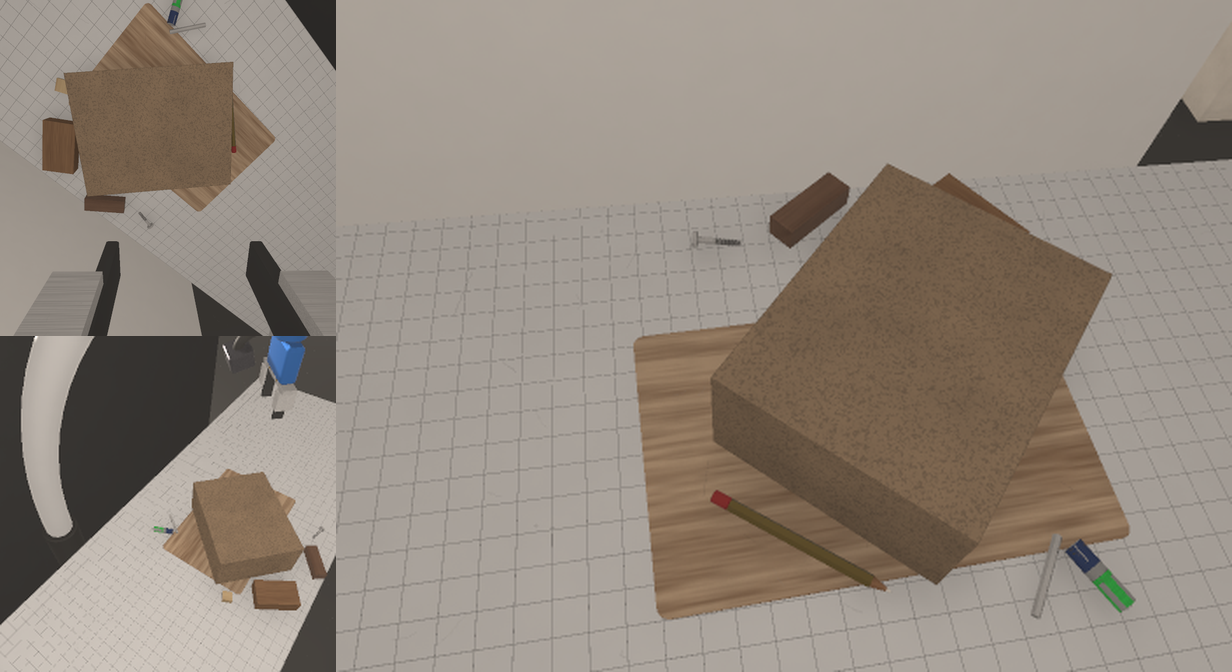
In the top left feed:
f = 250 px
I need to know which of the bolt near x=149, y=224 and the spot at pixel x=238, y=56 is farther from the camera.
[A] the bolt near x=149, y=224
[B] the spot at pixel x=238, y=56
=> A
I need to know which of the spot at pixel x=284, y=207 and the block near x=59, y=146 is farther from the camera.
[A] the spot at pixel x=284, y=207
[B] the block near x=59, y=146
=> A
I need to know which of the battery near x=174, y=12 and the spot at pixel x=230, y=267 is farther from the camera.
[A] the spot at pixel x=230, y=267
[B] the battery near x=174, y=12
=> A
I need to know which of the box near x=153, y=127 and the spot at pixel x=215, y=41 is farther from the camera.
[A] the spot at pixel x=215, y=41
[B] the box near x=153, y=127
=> A
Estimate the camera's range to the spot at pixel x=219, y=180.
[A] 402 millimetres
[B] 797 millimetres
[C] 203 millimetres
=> A
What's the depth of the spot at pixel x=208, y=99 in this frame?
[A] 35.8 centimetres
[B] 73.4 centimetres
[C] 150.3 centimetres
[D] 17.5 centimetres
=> A
